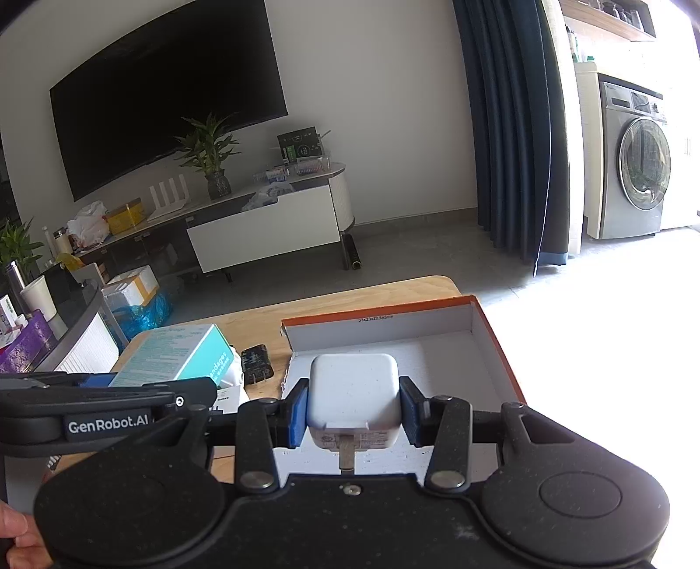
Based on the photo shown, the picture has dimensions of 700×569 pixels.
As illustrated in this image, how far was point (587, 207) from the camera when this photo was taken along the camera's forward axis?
1234mm

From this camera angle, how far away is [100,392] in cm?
9.4

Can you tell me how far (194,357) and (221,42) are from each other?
1586 mm

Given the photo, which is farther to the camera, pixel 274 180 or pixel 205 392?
pixel 274 180

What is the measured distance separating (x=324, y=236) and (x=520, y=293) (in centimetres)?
75.3

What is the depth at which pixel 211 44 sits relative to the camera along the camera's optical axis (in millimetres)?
1017

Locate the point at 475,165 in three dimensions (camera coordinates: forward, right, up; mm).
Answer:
(1383, 589, 682)

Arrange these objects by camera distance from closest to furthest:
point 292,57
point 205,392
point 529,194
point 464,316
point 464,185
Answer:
1. point 205,392
2. point 464,316
3. point 529,194
4. point 292,57
5. point 464,185

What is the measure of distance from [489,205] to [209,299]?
54.18 inches

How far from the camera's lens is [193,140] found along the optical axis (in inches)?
44.37

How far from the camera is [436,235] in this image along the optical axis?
5.098 ft

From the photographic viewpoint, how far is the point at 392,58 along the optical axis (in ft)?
3.830

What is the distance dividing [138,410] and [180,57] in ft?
5.524

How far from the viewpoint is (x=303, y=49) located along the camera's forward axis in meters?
1.127

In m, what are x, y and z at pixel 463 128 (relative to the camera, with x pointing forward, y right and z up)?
(1.354, 0.542, 0.874)

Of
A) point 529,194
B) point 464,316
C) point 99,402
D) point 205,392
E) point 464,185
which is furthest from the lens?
point 464,185

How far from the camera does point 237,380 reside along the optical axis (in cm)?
33.7

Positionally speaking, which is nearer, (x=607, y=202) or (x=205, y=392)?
(x=205, y=392)

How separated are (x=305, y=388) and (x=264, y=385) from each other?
10.14 inches

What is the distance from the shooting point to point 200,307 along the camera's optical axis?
1.382 metres

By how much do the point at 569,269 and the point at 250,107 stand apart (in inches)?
60.90

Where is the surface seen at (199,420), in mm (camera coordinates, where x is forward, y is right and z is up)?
(81, -43, -32)
